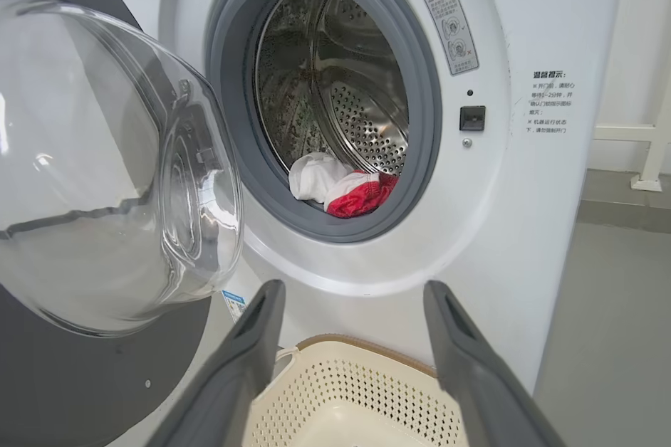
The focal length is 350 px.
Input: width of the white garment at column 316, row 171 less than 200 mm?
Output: yes
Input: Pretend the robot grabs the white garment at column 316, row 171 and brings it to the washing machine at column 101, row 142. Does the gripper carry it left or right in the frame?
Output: left
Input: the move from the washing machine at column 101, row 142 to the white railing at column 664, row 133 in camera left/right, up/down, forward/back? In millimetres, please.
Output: 1085 right, 266 up, 655 forward
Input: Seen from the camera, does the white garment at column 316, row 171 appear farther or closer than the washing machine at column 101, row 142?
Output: farther
